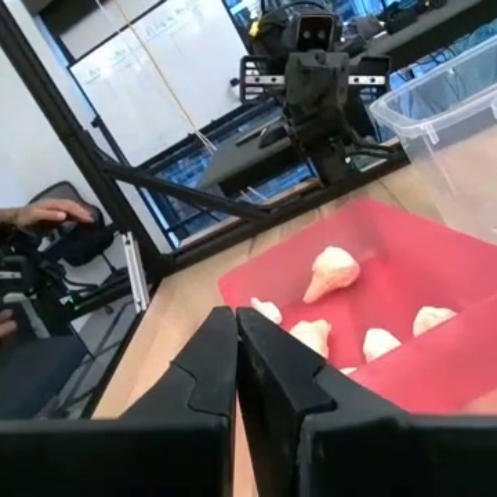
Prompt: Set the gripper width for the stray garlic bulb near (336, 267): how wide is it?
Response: About 34 mm, judging by the image.

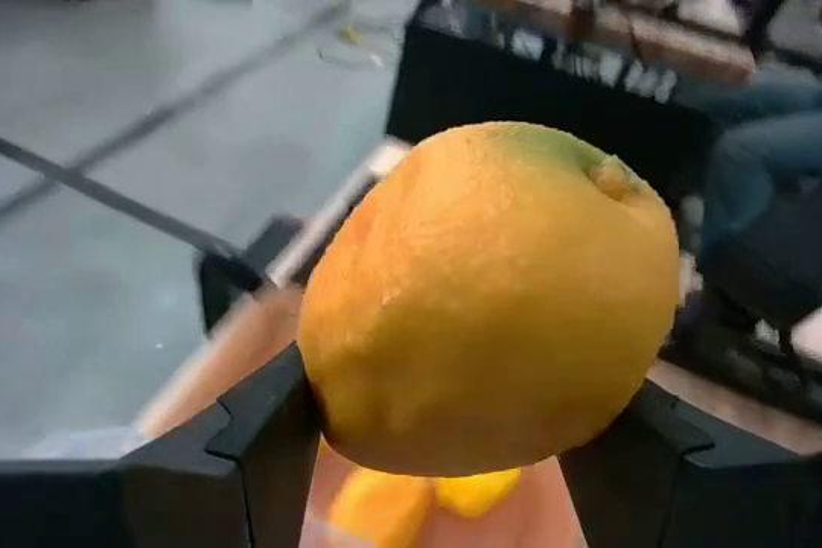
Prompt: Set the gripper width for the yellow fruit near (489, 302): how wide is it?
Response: About 51 mm, judging by the image.

